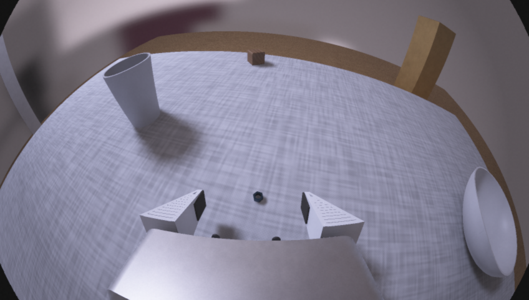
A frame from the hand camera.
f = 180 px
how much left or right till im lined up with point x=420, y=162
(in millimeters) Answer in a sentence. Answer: With respect to the gripper tips, the lateral displacement of point x=420, y=162 is 275 mm right.
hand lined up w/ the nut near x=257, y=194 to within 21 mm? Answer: yep
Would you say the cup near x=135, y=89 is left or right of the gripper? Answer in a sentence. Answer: For alignment with the cup near x=135, y=89, the direction of travel is left.
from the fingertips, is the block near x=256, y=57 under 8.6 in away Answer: nope
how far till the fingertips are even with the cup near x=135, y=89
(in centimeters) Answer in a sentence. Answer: The cup near x=135, y=89 lies ahead of the gripper tips, along the gripper axis, by 7.6 cm.
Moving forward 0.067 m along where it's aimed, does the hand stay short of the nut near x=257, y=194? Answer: nope
